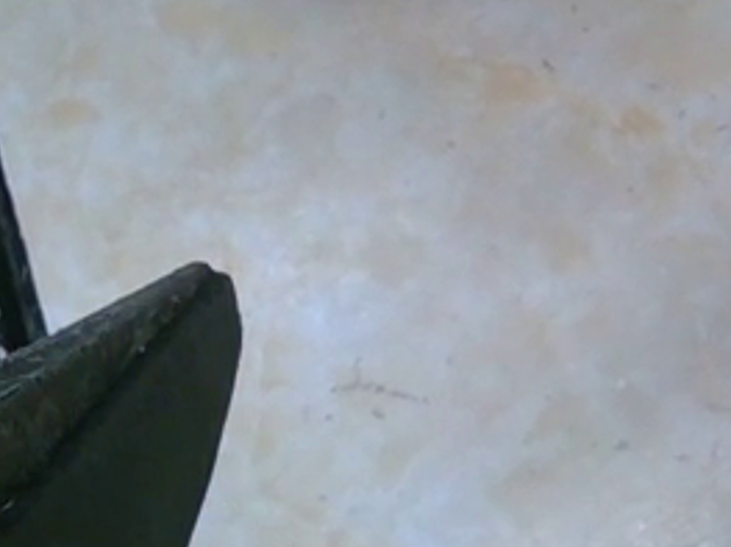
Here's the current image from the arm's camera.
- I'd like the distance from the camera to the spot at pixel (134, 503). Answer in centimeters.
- 12.8 cm
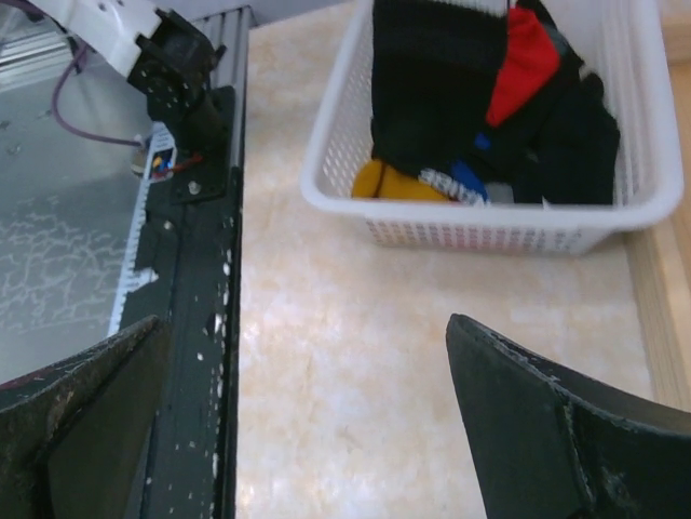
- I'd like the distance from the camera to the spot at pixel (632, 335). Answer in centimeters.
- 36.4 cm
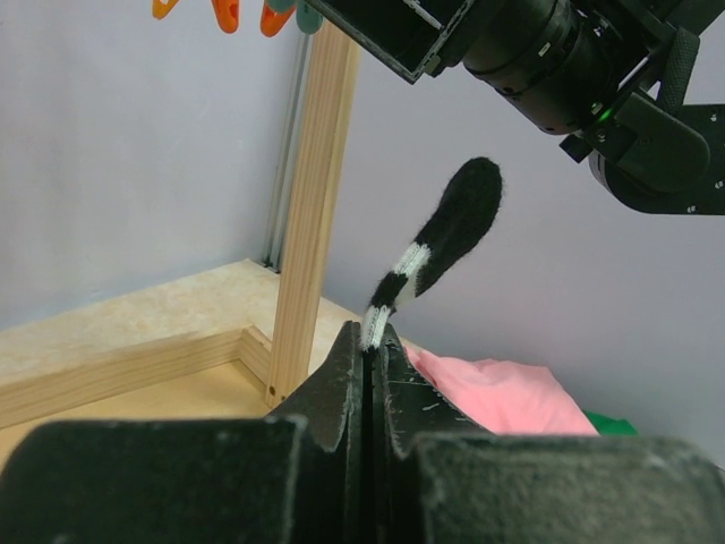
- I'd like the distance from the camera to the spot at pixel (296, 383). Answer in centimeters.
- 51.2 cm
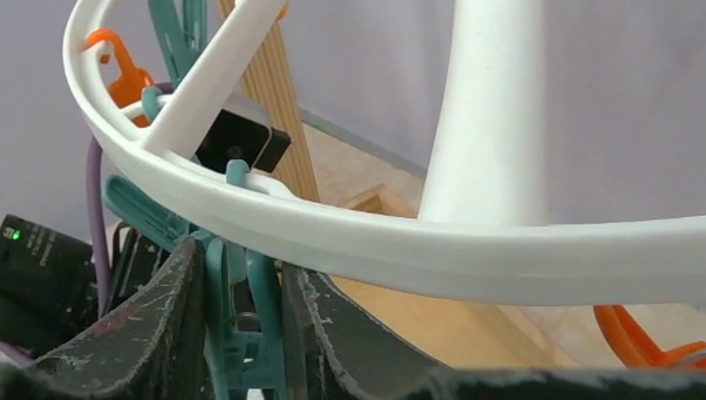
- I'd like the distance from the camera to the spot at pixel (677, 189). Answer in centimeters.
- 56.8 cm
